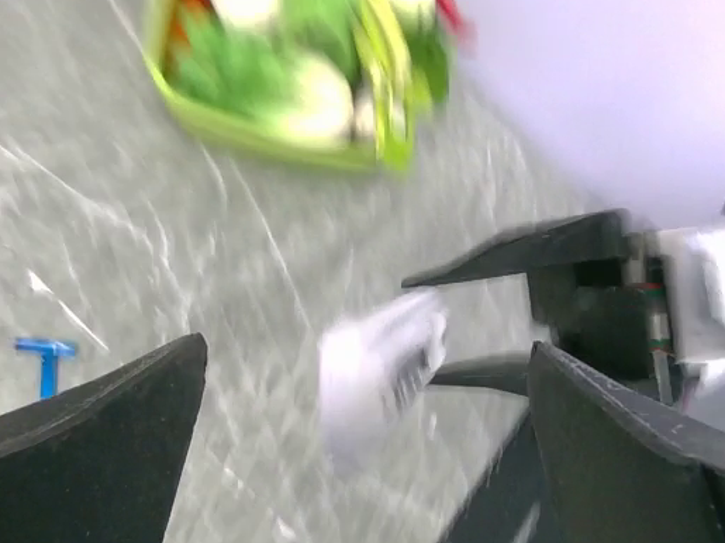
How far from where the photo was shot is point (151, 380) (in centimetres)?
11.6

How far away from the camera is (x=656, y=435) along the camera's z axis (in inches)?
3.23

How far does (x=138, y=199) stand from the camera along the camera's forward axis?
0.56 meters

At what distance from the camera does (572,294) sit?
28.6cm

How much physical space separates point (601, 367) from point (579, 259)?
0.190 ft

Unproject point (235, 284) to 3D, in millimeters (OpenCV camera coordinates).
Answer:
(-126, 13, 556)

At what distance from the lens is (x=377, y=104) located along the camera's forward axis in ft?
1.90

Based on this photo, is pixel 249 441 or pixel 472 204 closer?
pixel 249 441

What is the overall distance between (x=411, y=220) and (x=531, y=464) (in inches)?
12.30

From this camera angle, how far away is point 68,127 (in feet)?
1.86

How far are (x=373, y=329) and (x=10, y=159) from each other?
1.565 ft

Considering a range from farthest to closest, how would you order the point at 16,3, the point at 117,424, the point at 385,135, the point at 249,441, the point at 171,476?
the point at 16,3 > the point at 385,135 > the point at 249,441 > the point at 171,476 > the point at 117,424

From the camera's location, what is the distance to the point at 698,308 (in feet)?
0.70

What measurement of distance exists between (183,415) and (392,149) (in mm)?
479

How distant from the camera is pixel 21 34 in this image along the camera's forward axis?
596mm

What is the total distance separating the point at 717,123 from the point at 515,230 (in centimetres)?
27.0

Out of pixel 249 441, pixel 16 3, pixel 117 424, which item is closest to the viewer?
pixel 117 424

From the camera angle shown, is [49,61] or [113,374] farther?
[49,61]

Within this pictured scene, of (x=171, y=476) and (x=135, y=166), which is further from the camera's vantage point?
(x=135, y=166)

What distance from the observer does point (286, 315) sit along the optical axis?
56.0 centimetres

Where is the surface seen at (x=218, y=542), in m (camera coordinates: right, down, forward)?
(-0.118, 0.223, 0.450)

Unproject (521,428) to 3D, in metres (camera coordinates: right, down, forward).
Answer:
(0.176, 0.174, 0.597)

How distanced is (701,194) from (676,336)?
23.06 inches
